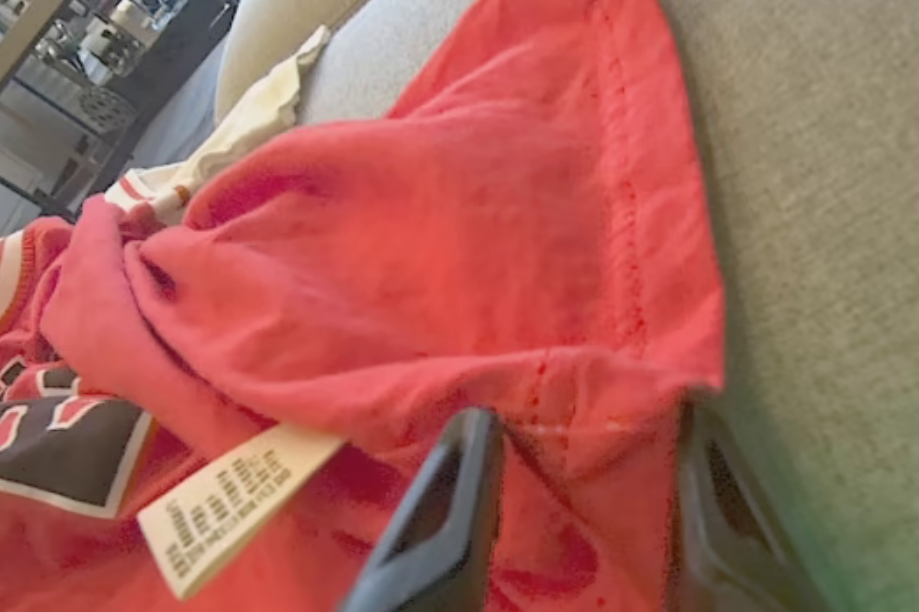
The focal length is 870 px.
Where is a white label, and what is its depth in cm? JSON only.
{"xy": [206, 518], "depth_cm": 12.3}
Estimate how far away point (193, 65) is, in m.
2.675
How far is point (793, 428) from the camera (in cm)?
11.1
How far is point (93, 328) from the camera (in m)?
0.195
